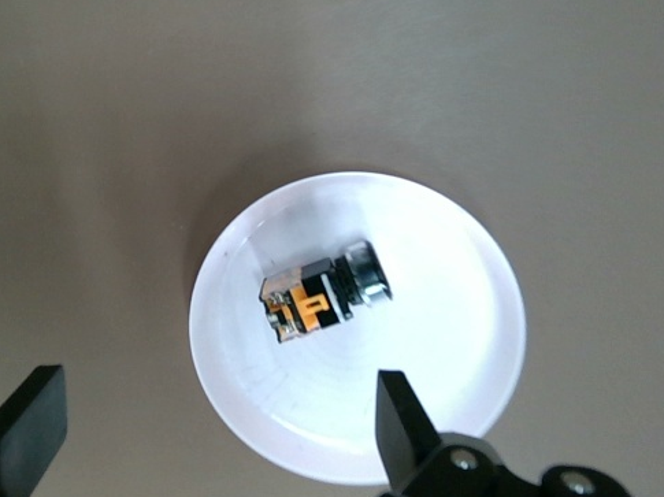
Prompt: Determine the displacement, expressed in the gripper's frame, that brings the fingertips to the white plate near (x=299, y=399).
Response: right 3.5cm, down 8.4cm, forward 14.7cm

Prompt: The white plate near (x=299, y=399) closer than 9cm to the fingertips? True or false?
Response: false

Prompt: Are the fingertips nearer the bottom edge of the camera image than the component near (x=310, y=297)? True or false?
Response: true

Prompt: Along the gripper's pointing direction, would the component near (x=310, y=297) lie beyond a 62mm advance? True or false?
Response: true

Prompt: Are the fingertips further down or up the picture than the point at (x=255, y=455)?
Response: up

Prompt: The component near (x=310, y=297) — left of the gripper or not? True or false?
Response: false

